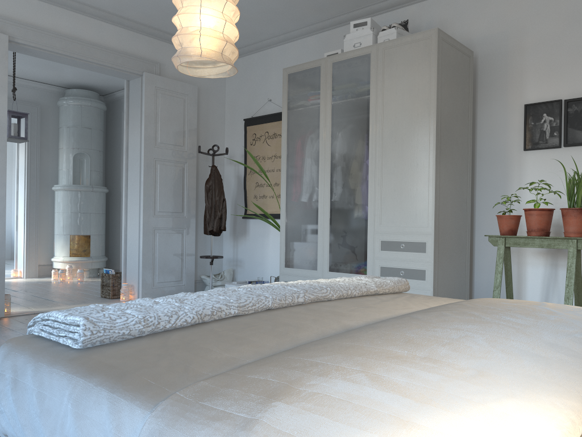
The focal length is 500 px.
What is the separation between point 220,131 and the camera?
5.96 meters

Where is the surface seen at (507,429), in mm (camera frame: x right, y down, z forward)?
(270, 252, 629)

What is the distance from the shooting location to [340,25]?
4.87 metres

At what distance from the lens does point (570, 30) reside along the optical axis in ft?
11.6

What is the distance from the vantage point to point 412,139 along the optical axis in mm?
3542

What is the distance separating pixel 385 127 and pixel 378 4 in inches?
58.8

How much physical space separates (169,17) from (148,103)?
0.86 metres

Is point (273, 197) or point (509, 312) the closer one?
point (509, 312)

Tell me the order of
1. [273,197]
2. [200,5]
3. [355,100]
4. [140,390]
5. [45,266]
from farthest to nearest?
[45,266] → [355,100] → [273,197] → [200,5] → [140,390]

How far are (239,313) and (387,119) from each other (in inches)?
104

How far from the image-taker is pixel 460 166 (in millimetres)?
3742

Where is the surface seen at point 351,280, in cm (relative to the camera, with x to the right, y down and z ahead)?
(24, 21, 201)

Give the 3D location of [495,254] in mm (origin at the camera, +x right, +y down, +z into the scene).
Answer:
(1578, 207, 3881)

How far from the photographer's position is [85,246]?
724 centimetres

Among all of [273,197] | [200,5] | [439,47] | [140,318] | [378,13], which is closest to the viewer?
[140,318]

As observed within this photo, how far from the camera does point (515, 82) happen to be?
3792mm

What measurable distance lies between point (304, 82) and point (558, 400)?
6.96 metres

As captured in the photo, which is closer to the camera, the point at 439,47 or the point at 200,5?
the point at 200,5

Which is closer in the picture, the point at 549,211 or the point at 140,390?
the point at 140,390

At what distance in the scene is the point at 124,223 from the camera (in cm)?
535

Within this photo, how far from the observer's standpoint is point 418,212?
351 cm

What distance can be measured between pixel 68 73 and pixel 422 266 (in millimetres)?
5609

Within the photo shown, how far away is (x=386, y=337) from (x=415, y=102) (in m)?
2.85
